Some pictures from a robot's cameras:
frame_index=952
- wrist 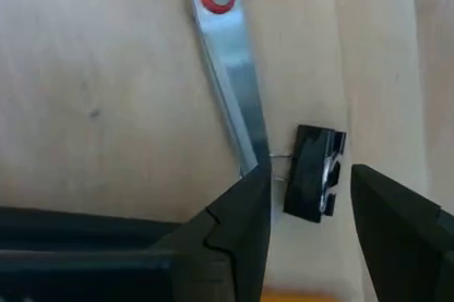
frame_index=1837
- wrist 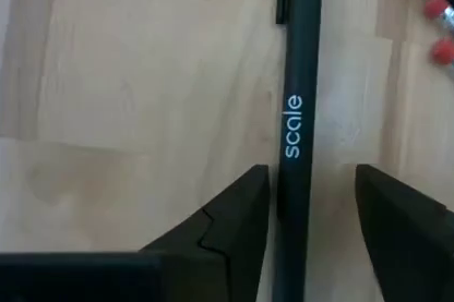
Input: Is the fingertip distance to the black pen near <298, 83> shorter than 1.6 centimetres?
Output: No
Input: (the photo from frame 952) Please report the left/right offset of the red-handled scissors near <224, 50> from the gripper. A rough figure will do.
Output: Measured left/right from the fingertips, the red-handled scissors near <224, 50> sits 3 centimetres left.
